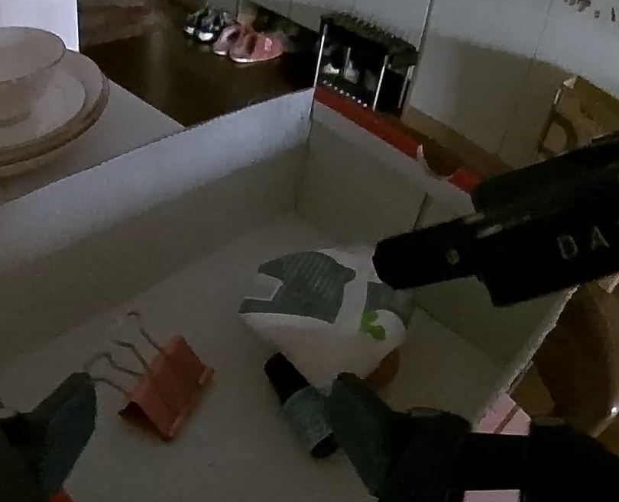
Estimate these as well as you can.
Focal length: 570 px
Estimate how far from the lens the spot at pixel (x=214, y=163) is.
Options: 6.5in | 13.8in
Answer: 13.8in
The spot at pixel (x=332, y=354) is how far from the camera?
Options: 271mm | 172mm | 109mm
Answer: 271mm
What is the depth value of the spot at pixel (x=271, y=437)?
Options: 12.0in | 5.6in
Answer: 12.0in
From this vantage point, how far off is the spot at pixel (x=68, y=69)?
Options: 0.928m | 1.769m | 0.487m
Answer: 0.487m
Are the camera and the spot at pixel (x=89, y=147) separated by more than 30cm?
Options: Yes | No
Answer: Yes
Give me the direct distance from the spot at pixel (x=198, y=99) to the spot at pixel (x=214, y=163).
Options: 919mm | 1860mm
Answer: 1860mm
